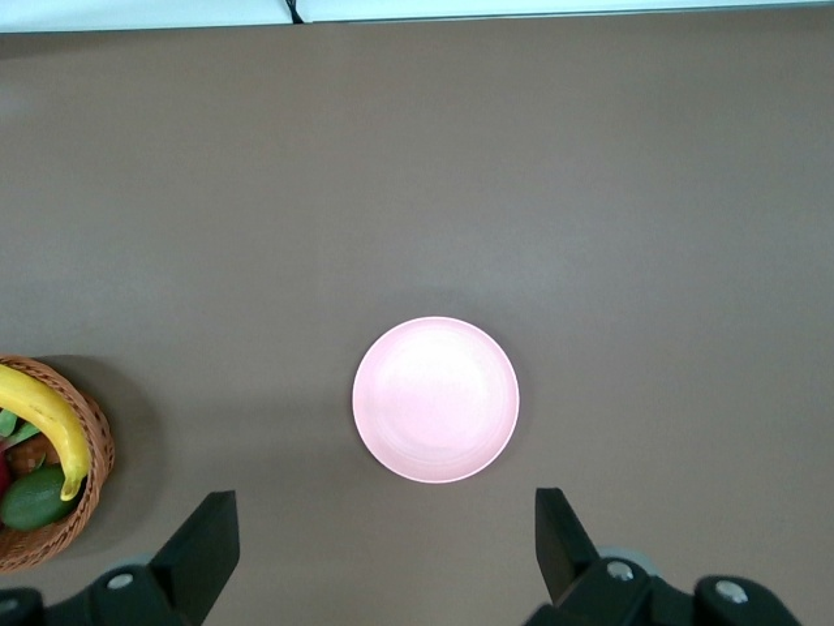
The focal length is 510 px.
Operator: For grasp planning: is the width of the pink plate at <435, 385> less than 10 in?
Robot: Yes.
Operator: What horizontal direction, left or right, takes the pink plate at <435, 385> to the banana in this picture?
Robot: Left.
Operator: Can you tell me if the pink plate at <435, 385> is right or left of the basket at <28, 548> in this shot?
Robot: Right.
